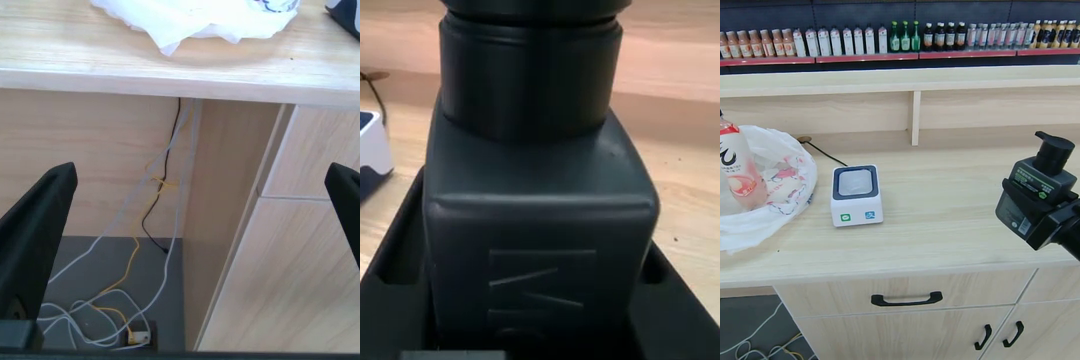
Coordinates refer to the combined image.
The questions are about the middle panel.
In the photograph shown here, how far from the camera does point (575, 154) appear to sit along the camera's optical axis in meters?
0.07

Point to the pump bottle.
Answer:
[535, 243]

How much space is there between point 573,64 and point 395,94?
0.56m

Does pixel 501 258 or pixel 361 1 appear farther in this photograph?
pixel 361 1

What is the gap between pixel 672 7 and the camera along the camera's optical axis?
0.48m

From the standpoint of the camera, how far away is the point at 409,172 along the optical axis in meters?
0.39

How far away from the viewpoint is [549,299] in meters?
0.07

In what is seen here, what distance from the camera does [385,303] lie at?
0.07 metres

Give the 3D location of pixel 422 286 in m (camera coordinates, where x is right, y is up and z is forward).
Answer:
(-0.024, -0.022, 0.075)

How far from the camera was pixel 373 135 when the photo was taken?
13.32 inches

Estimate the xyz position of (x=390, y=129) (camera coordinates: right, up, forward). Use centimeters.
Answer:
(-19.1, 6.4, 46.6)

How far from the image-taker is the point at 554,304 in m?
0.07

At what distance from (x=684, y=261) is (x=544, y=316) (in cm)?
25.3

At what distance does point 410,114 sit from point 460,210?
1.606 ft

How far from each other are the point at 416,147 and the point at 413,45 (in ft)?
0.94

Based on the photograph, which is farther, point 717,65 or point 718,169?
point 717,65

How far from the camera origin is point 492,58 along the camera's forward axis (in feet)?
0.20
